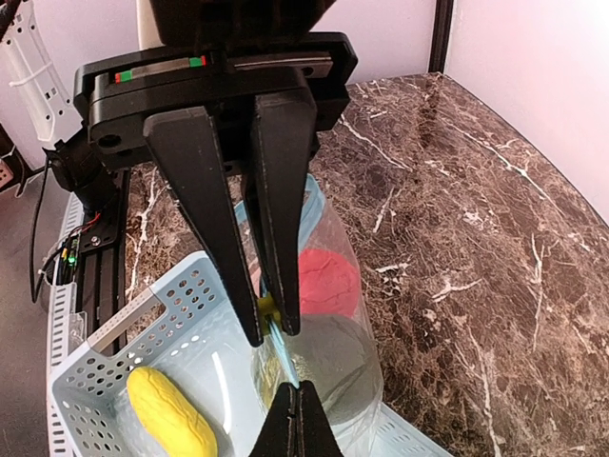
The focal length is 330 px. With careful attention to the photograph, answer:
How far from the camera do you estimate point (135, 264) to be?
39.1 centimetres

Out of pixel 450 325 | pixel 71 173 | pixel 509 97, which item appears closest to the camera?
pixel 450 325

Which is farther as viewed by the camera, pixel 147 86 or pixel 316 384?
pixel 316 384

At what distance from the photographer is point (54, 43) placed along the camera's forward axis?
16.30 inches

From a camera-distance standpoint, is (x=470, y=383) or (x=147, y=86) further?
(x=470, y=383)

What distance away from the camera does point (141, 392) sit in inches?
9.72

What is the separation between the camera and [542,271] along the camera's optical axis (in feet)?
1.084

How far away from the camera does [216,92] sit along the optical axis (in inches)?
3.50

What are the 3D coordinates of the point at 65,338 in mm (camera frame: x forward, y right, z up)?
(324, -289, -137)

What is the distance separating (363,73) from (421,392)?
648 millimetres

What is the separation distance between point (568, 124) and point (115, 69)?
2.094 ft

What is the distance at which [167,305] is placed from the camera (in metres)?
0.283

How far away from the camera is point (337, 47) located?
0.349 feet

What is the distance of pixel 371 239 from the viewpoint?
387mm

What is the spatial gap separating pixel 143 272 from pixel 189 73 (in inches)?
13.83

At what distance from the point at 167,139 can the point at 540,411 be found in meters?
0.386

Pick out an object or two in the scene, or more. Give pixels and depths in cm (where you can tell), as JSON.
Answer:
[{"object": "dark green round fruit", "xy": [335, 364], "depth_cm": 13.0}, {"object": "red apple", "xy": [328, 281]}]

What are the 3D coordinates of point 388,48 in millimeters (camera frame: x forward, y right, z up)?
(641, 211, 410)
